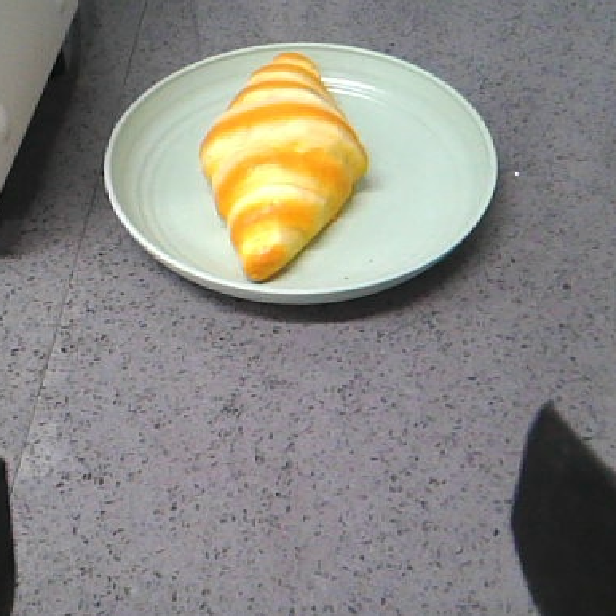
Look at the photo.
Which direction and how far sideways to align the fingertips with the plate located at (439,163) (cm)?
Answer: Right: 10 cm
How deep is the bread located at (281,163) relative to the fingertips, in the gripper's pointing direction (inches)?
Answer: 11 in
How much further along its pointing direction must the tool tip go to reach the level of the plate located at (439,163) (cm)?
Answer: 31 cm
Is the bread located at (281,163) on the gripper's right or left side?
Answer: Right
